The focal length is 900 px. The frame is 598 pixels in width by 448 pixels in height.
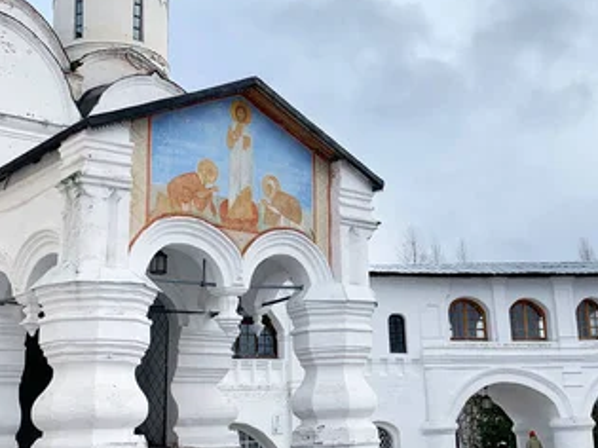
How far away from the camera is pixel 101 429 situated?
8.32m

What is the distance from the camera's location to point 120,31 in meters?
21.0

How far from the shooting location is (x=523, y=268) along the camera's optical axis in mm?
20712

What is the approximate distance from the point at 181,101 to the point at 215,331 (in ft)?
12.6

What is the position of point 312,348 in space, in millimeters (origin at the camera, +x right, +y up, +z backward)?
(158, -1443, -10443)

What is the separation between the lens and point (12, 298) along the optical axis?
430 inches

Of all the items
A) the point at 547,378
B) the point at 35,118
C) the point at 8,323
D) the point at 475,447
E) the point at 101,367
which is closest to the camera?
the point at 101,367

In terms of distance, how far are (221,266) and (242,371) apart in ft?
30.2

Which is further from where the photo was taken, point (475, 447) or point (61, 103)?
point (475, 447)

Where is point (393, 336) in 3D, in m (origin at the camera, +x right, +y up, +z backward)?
(2.13, -2.52, -19.99)

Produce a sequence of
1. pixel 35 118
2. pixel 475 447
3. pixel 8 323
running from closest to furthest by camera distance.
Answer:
pixel 8 323, pixel 35 118, pixel 475 447

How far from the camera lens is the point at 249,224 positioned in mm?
10026

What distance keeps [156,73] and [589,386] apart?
12.0 m

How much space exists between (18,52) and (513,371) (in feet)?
41.0

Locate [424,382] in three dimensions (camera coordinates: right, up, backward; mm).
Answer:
(2782, -3512, -19829)

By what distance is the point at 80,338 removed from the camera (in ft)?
27.8

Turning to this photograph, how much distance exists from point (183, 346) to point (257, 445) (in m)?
8.44

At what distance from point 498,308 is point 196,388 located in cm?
1016

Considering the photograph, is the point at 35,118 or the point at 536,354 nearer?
the point at 35,118

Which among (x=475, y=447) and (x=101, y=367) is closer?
(x=101, y=367)

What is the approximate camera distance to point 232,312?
32.3 feet

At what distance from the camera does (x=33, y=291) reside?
354 inches

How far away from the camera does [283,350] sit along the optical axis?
756 inches
